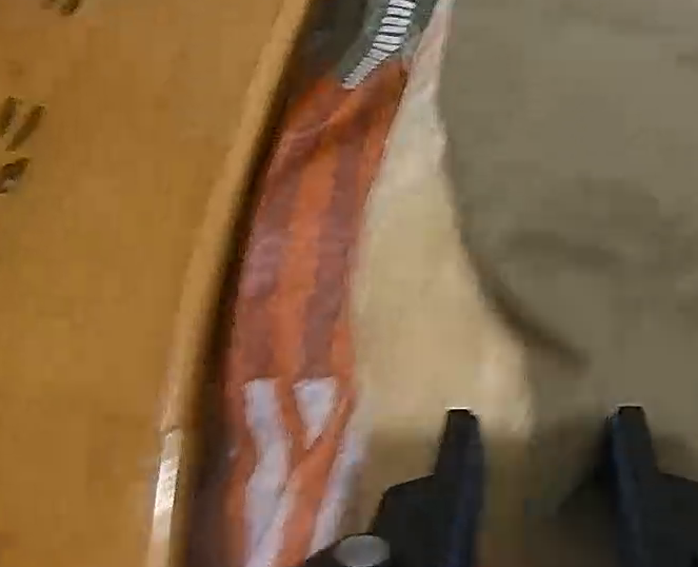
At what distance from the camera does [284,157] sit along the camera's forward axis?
0.822 ft

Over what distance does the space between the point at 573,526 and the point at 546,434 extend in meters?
0.018

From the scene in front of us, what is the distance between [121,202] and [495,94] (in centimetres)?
15.7

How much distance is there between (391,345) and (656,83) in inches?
3.17

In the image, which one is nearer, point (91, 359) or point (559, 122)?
point (559, 122)

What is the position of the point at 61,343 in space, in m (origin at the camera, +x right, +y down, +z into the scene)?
(-0.105, 0.021, 0.215)

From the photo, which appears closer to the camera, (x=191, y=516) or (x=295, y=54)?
(x=191, y=516)

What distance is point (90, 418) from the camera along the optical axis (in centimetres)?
19.9

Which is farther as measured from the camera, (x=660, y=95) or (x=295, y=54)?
(x=295, y=54)

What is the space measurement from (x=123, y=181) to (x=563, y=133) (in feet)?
0.571

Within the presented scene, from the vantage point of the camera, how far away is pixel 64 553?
7.25 inches

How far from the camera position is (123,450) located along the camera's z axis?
0.626ft

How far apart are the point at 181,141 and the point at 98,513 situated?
13.2 cm

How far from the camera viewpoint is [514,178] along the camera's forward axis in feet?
0.399

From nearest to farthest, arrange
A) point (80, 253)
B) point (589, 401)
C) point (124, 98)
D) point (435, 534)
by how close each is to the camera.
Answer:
point (435, 534), point (589, 401), point (80, 253), point (124, 98)

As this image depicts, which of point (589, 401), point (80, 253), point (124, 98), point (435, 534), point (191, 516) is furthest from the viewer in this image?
point (124, 98)

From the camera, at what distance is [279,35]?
247 millimetres

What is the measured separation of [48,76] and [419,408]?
26.4 cm

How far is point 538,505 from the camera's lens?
112 mm

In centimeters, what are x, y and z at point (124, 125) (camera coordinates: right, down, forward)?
(-9.5, -6.2, 25.1)

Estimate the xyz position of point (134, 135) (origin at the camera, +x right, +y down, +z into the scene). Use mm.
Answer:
(-89, -56, 246)

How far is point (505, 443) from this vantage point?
0.393 feet

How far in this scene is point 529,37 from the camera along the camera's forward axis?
5.03 inches
